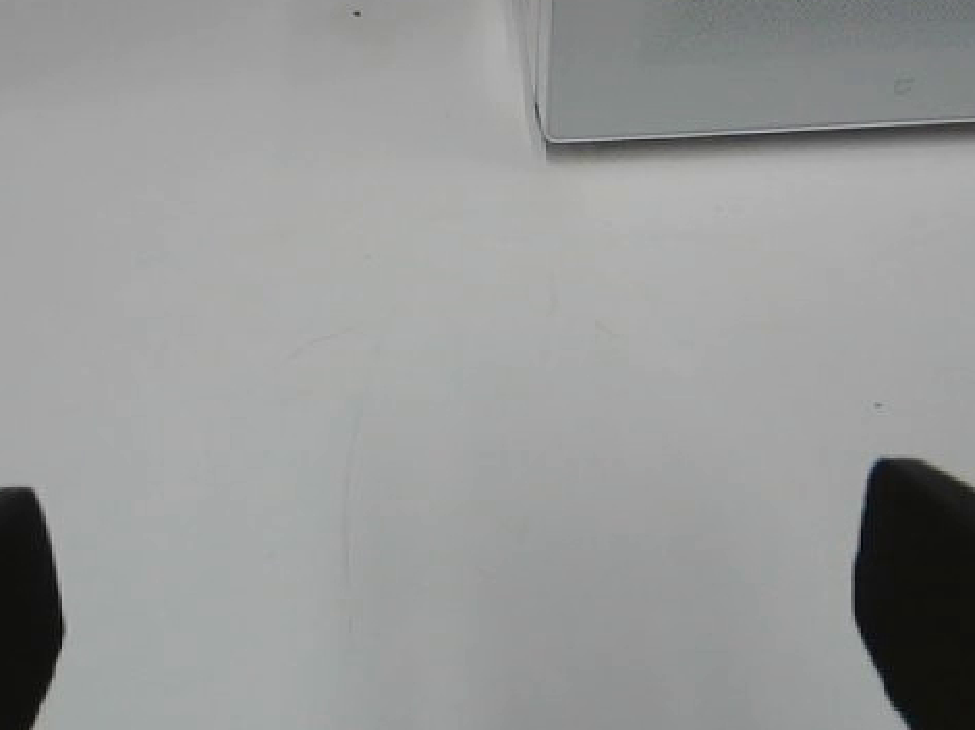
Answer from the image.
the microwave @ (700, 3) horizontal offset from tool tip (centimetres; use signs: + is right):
11.9
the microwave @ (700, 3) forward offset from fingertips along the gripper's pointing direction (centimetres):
40.1
